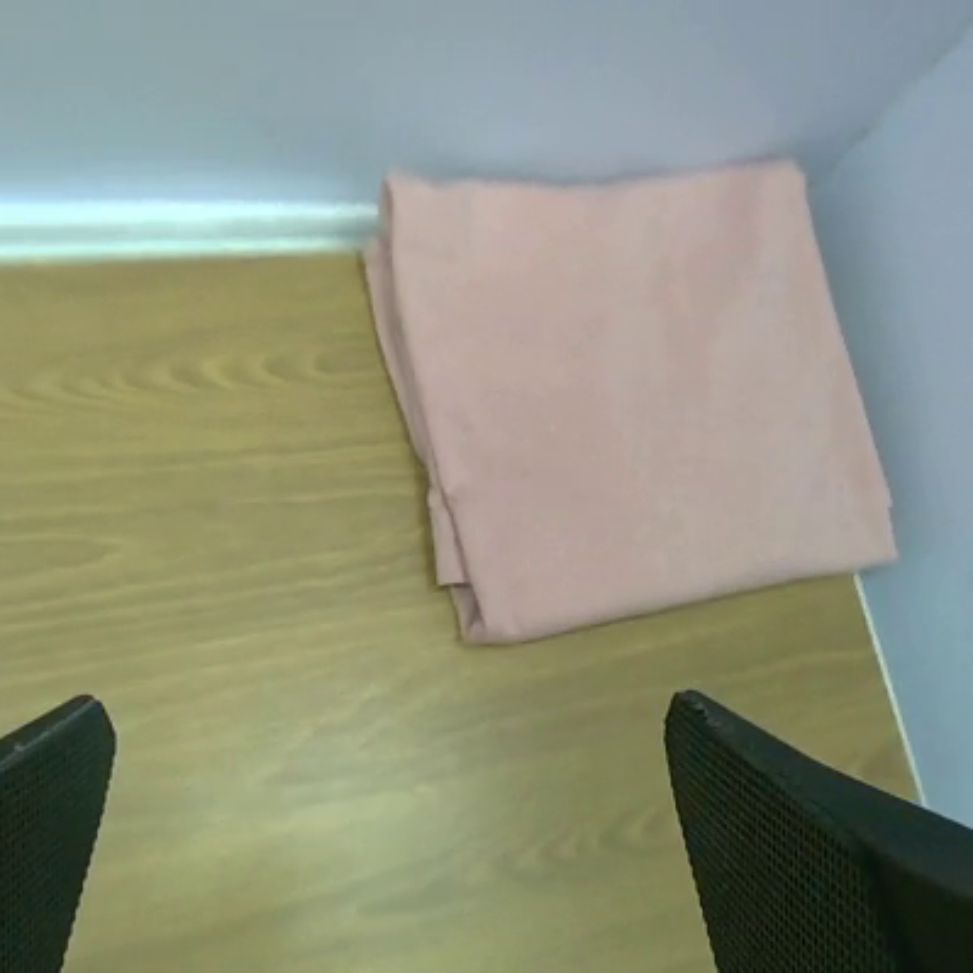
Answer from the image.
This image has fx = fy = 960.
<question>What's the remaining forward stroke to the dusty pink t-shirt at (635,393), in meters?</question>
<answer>0.290 meters</answer>
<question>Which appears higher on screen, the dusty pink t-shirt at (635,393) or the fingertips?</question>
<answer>The dusty pink t-shirt at (635,393)</answer>
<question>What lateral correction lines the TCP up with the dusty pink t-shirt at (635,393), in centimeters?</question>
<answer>Right by 11.2 centimeters</answer>
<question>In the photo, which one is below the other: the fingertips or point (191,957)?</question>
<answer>Point (191,957)</answer>
